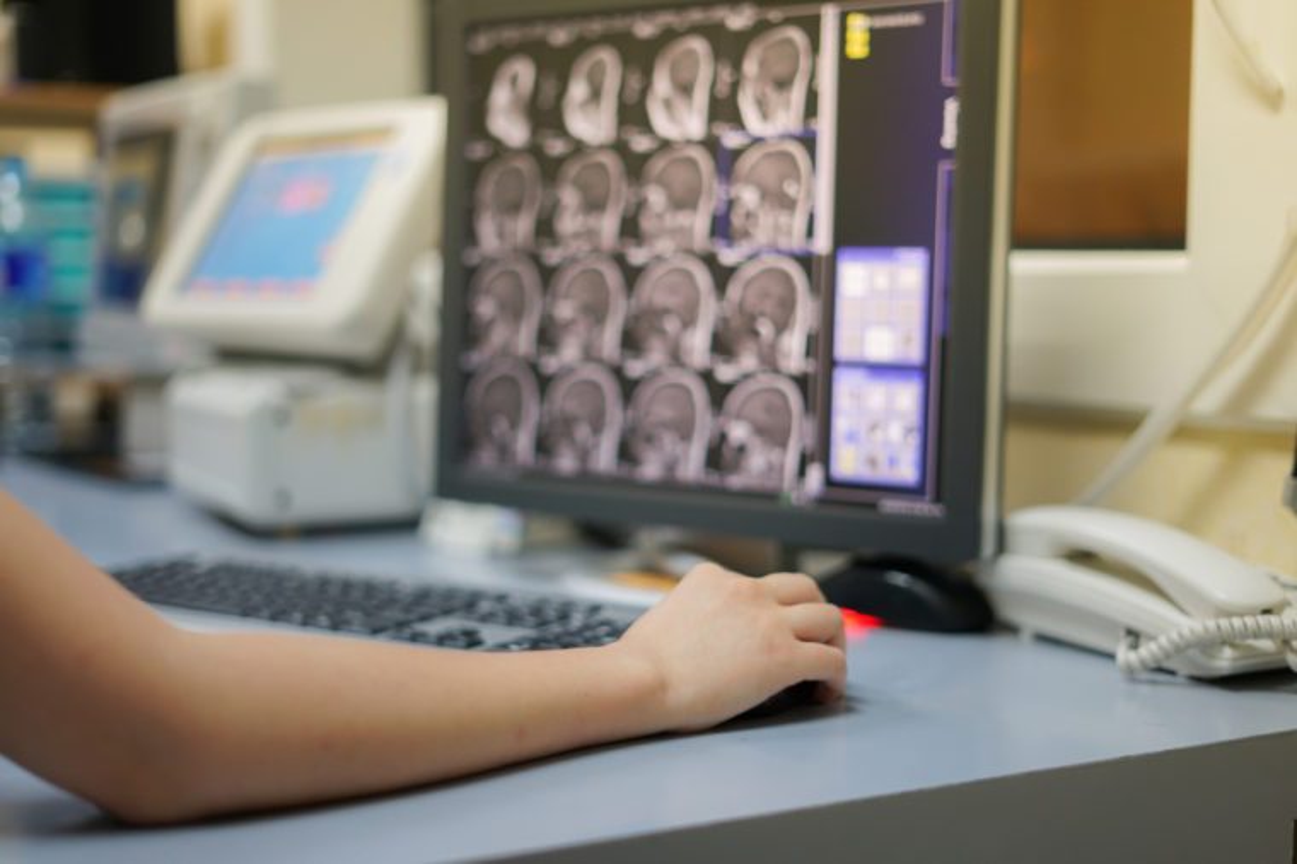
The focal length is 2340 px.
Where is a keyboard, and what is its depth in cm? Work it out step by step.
Location: (379, 603)
Opposite edges: (113, 572), (625, 629)
Size in pixels = sqrt((625 - 113)^2 + (629 - 572)^2) = 515 px
Physical size: about 32.9 cm
Distance from the camera = focal length * physical size / size in pixels = 2340 * 32.9 / 515 = 149.5 cm
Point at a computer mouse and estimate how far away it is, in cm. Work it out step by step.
Location: (910, 596)
Opposite edges: (825, 579), (994, 613)
Size in pixels = sqrt((994 - 825)^2 + (613 - 579)^2) = 172 px
Physical size: about 11.2 cm
Distance from the camera = focal length * physical size / size in pixels = 2340 * 11.2 / 172 = 152.4 cm
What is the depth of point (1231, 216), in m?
1.512
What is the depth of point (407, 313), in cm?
192.1
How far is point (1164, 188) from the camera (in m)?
1.589
